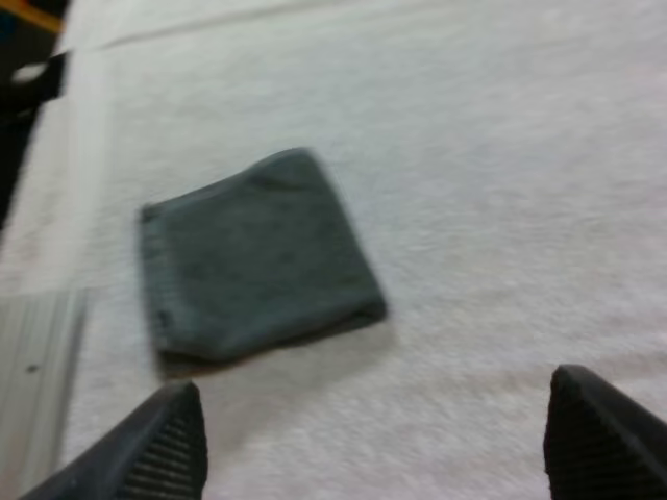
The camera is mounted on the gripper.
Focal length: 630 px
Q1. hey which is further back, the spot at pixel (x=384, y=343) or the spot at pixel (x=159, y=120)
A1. the spot at pixel (x=159, y=120)

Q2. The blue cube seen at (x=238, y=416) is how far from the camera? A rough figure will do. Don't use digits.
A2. not in frame

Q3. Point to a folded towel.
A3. (x=256, y=256)

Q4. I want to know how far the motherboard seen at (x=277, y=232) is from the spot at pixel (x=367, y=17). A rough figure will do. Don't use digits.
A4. no motherboard visible

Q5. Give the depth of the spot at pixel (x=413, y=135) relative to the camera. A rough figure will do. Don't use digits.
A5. forty-nine centimetres

